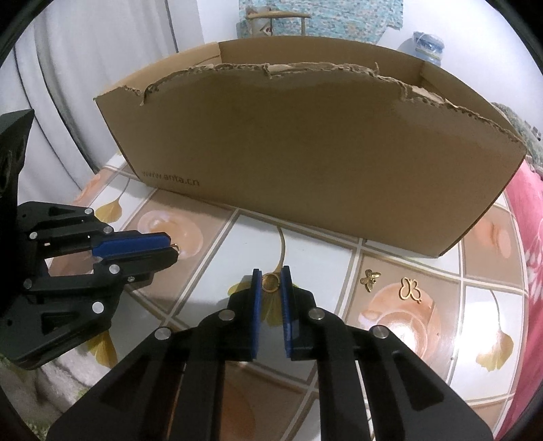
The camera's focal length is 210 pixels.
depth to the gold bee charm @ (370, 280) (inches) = 4.9
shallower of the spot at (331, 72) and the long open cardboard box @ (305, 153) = spot at (331, 72)
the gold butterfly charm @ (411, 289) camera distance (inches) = 4.5
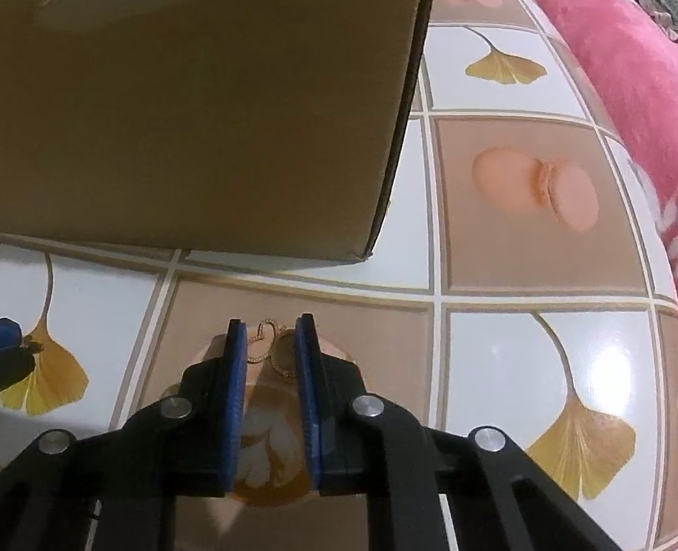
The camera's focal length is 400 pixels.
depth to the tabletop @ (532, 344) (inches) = 5.1
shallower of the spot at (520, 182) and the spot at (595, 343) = spot at (595, 343)
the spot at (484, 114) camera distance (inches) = 7.2
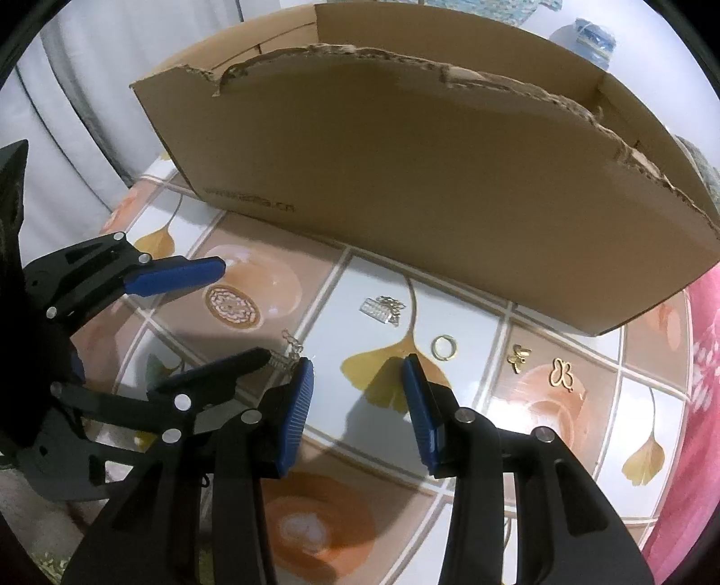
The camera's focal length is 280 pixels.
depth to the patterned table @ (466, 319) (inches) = 5.4
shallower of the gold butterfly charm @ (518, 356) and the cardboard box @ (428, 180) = cardboard box
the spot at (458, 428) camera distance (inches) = 2.9
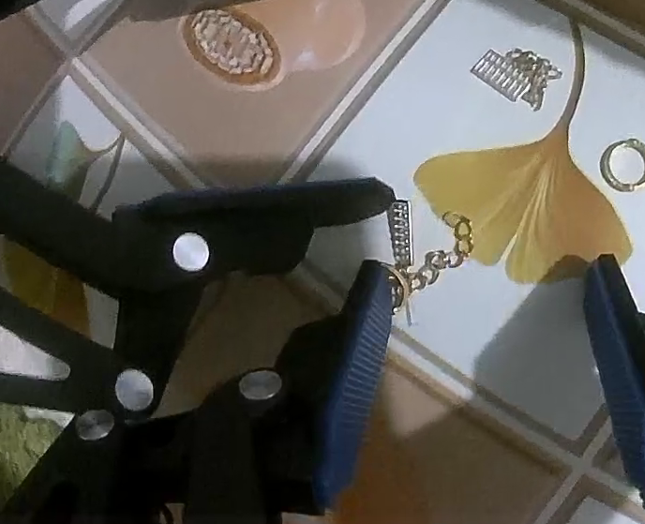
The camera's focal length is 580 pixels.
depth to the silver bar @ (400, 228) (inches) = 5.4
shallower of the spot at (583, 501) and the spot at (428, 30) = spot at (583, 501)
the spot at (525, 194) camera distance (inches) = 5.0
